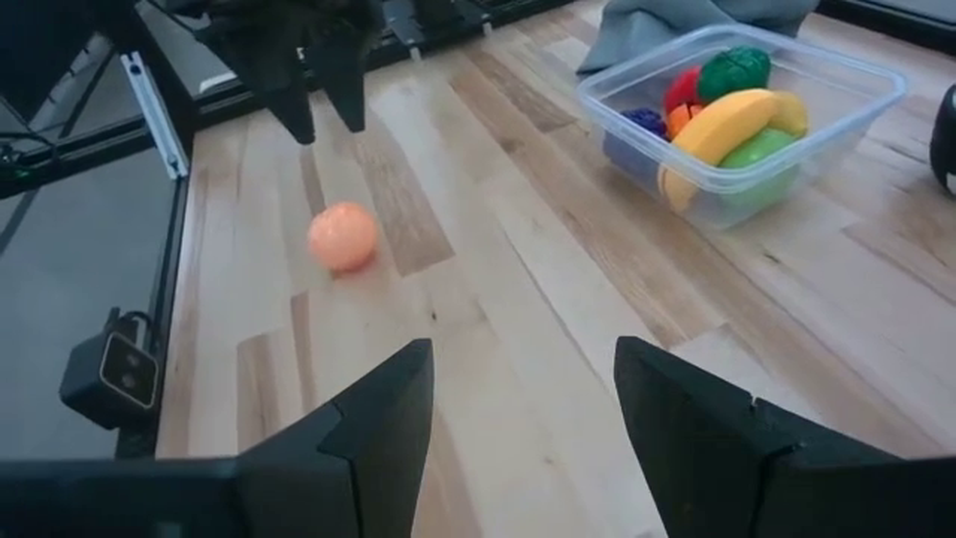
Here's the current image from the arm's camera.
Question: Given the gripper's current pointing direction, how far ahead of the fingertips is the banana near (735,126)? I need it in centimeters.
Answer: Looking down the gripper's axis, the fingertips are behind the banana near (735,126) by 24.3 cm.

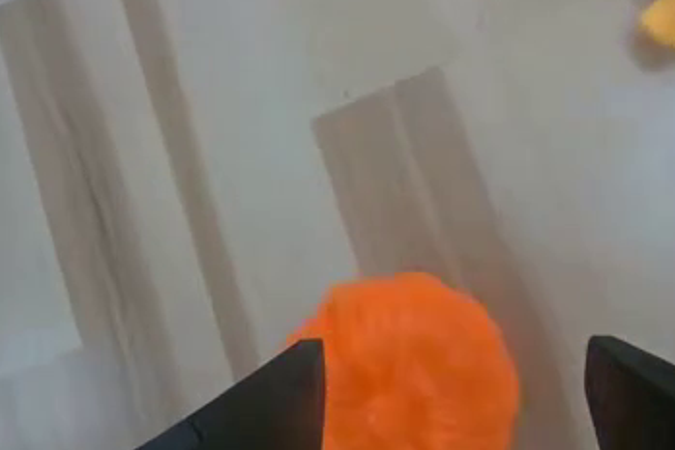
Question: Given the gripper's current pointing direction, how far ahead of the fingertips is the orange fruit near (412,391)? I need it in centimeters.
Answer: Looking down the gripper's axis, the fingertips are behind the orange fruit near (412,391) by 1.3 cm.

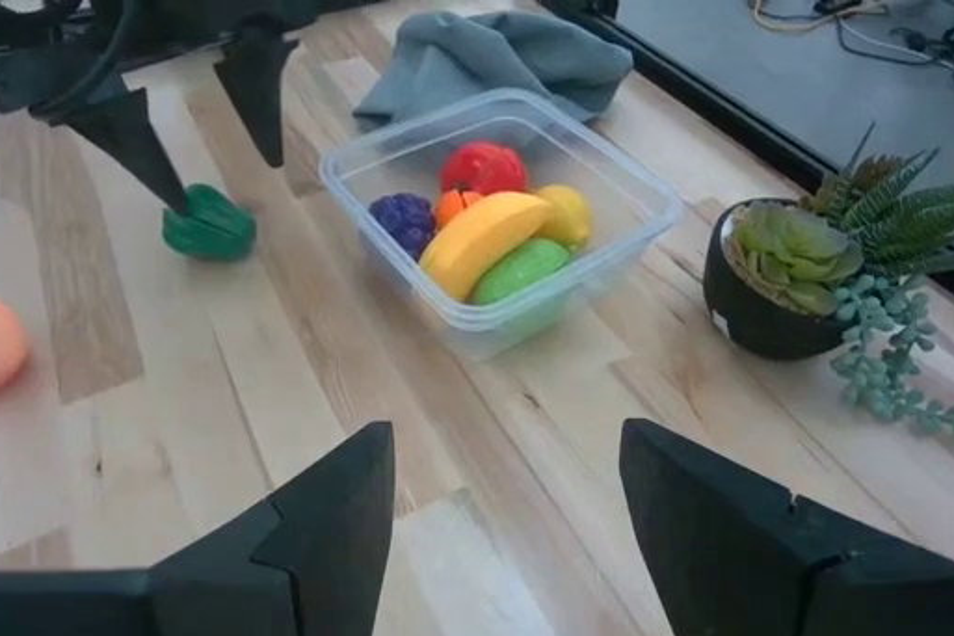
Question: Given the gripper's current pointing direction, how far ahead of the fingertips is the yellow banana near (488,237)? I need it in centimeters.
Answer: Looking down the gripper's axis, the fingertips are behind the yellow banana near (488,237) by 23.6 cm.

